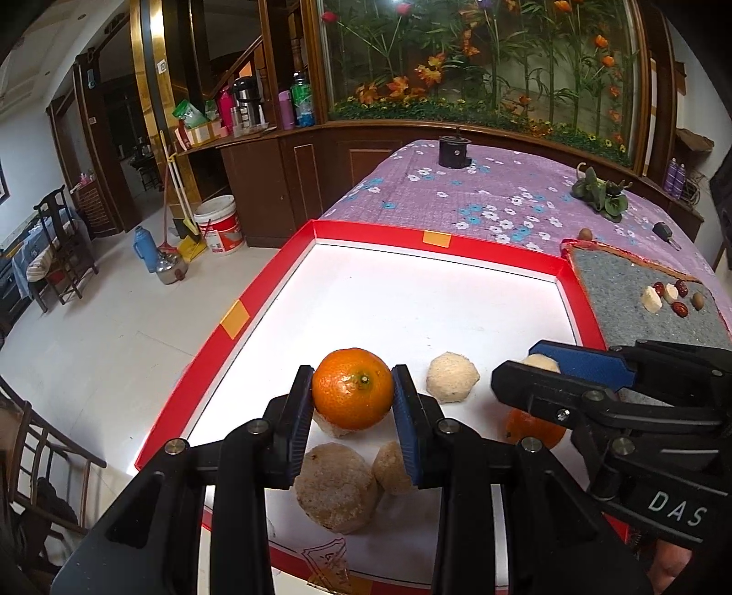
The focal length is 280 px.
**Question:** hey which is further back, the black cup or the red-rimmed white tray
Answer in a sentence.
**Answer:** I think the black cup.

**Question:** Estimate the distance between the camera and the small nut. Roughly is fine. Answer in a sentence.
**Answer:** It's roughly 28 cm from the lens.

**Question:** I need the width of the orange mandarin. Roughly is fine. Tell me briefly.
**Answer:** Close to 3 cm.

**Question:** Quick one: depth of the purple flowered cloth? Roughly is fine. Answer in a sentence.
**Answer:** It's roughly 41 cm from the lens.

